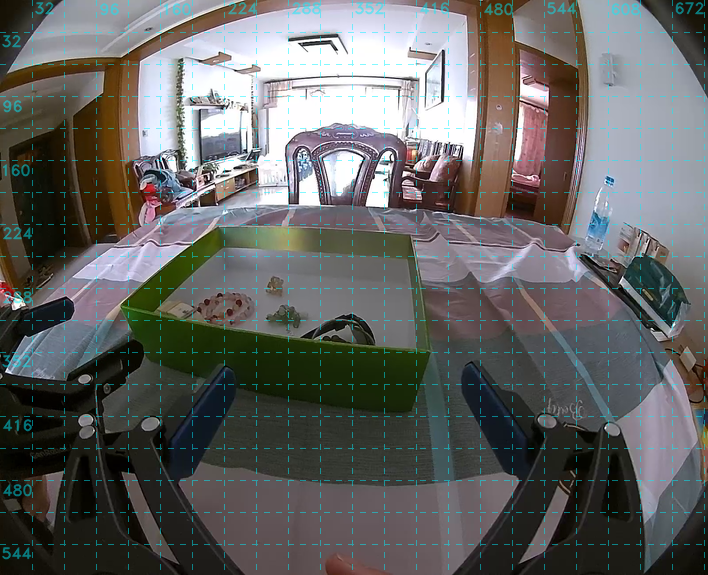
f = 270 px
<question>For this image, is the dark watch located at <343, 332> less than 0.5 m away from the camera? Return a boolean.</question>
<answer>True</answer>
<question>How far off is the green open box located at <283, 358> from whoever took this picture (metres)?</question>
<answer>0.182</answer>
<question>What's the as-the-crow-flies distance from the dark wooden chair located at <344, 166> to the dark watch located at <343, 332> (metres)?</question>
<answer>0.824</answer>
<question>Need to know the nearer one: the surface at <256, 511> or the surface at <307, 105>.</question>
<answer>surface at <256, 511></answer>
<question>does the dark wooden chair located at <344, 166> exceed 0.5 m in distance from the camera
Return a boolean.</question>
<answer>True</answer>
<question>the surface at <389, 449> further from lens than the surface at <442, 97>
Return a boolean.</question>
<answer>False</answer>
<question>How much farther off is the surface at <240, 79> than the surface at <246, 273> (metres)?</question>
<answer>3.307</answer>
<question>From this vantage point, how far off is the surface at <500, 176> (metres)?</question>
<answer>1.776</answer>
